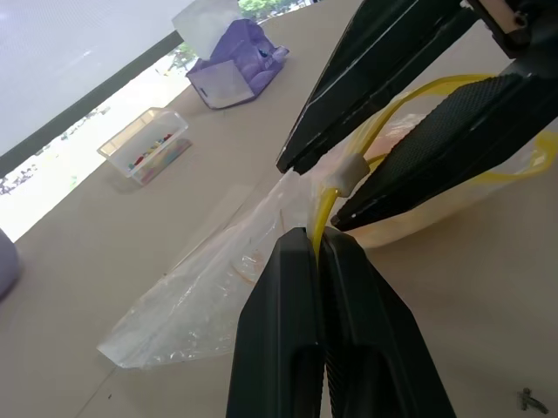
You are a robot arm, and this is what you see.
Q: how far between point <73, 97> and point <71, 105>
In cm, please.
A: about 1.6 cm
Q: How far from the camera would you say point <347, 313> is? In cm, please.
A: about 6.3 cm
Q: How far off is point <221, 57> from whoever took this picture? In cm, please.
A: about 40.2 cm
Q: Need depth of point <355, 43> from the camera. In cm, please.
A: about 7.0 cm
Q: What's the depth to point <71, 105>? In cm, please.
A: about 64.8 cm
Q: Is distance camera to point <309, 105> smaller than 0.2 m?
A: yes
